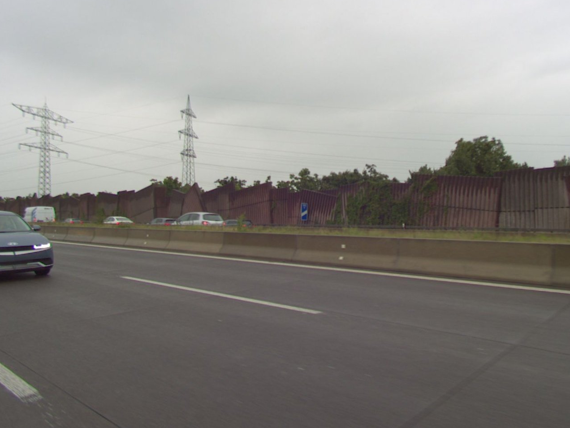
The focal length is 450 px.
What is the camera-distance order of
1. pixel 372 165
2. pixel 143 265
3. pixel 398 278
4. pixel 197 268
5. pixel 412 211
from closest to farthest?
1. pixel 398 278
2. pixel 197 268
3. pixel 143 265
4. pixel 412 211
5. pixel 372 165

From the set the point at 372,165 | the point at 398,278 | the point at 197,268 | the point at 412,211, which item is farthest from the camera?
the point at 372,165

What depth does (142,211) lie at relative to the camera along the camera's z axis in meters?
62.1

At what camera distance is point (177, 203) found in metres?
56.3

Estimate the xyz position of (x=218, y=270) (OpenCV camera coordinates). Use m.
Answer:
(-1.71, 1.41, 11.65)

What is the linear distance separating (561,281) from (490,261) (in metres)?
1.47

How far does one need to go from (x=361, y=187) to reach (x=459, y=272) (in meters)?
27.5

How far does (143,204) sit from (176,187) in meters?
7.32

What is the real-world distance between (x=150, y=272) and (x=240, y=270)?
7.40 feet

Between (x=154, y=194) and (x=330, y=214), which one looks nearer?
(x=330, y=214)

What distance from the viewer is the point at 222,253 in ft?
51.4

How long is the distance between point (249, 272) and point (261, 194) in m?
34.6

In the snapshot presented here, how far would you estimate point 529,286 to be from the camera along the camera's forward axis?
878 cm

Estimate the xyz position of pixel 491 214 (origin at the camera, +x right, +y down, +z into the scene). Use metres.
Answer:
(14.01, 0.05, 29.63)

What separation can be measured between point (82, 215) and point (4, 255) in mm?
68661

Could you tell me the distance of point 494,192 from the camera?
96.8 ft

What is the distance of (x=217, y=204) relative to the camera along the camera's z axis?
167ft

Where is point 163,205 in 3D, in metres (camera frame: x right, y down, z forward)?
(-15.79, -1.11, 59.03)

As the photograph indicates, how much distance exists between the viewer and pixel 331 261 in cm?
1236

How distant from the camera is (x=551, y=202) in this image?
27.4 m

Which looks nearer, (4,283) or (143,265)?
(4,283)

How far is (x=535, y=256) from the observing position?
891 cm
